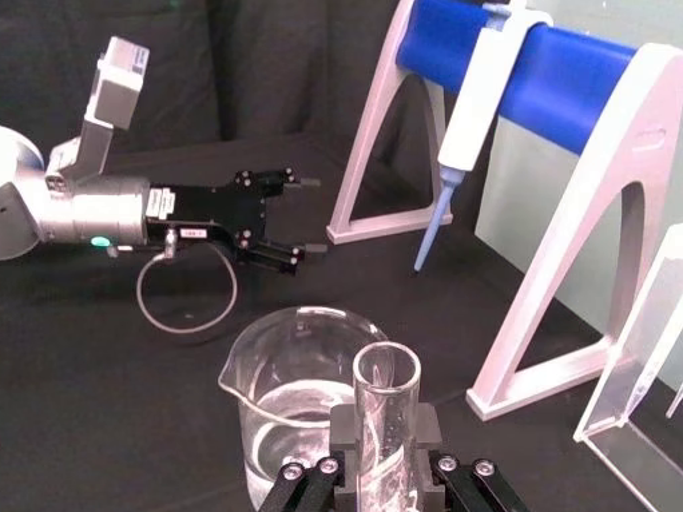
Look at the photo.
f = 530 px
In this picture, how far from the camera is the point at [36, 22]?
1. 33 cm 2. 68 cm
Answer: 2. 68 cm
In this picture, how far from the camera is the point at [483, 407]?
1. 42 cm 2. 10 cm 3. 20 cm
Answer: 1. 42 cm
In this picture, how far from the camera is the point at [606, 441]?
1. 39 cm 2. 21 cm
Answer: 1. 39 cm
In this picture, how far from the camera is the point at [157, 509]?
1. 21 cm 2. 55 cm 3. 88 cm 4. 34 cm
Answer: 4. 34 cm
In this picture, how far from the camera is the point at [480, 173]?
1. 48 cm 2. 95 cm
Answer: 2. 95 cm
In this picture, how far from the camera is the point at [437, 397]?
1. 73 cm 2. 44 cm
Answer: 2. 44 cm
